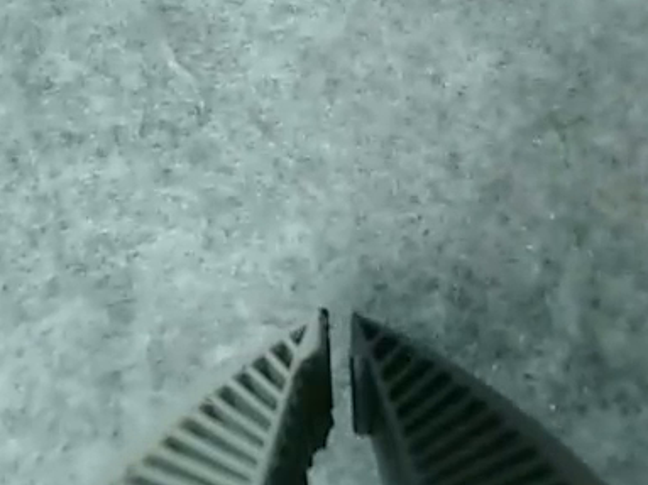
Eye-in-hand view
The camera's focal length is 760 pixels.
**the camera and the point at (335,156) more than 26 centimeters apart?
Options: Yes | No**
No

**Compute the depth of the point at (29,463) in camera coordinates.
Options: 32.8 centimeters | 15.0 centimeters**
15.0 centimeters

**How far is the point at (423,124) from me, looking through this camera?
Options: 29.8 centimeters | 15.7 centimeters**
15.7 centimeters

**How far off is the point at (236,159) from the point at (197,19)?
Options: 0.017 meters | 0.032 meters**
0.032 meters

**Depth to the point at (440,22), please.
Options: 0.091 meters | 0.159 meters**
0.159 meters

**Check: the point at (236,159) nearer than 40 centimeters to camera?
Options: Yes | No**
Yes

